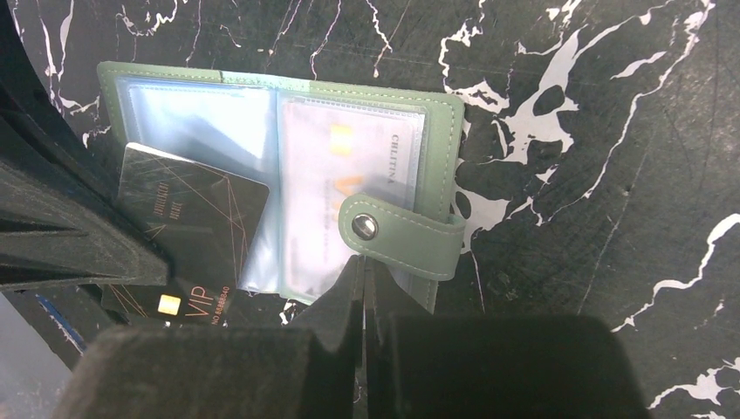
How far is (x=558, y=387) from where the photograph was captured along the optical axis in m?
0.03

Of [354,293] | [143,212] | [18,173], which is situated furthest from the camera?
[143,212]

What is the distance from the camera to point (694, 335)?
4.50 inches

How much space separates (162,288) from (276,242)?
0.06 m

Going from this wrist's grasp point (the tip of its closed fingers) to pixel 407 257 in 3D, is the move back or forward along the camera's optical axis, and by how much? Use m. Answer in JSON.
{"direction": "back", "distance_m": 0.021}

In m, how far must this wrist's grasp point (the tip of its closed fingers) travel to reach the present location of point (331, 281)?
0.03

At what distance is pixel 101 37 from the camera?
0.20 m

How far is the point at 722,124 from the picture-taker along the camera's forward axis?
9.6 centimetres

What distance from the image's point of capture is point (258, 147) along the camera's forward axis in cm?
15.5

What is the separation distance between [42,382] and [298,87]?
0.51m

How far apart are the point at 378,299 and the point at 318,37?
0.329 feet

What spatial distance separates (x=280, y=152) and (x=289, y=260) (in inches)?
1.92

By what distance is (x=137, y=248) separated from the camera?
150mm

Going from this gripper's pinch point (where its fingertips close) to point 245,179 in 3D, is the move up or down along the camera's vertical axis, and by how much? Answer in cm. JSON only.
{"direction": "up", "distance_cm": 3.2}

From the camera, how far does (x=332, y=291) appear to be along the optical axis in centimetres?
10.4

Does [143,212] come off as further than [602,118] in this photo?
Yes

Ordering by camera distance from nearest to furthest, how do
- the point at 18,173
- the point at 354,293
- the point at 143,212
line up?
the point at 354,293 → the point at 18,173 → the point at 143,212

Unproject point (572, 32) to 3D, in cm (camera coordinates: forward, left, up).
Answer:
(10.5, -5.7, 5.1)

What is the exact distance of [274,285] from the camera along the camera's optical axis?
0.18 meters

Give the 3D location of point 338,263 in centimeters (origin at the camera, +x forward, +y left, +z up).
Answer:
(16.2, 1.4, -2.1)

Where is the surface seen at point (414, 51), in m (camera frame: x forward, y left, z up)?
(0.126, -0.015, 0.054)

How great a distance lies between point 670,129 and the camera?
0.10 metres

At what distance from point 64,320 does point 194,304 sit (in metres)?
0.27

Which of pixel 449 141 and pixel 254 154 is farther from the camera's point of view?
pixel 254 154

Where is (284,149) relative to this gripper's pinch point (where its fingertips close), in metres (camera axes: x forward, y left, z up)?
(0.004, 0.033, 0.045)

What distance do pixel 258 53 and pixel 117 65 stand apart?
0.06 meters

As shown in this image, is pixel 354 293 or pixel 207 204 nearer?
pixel 354 293
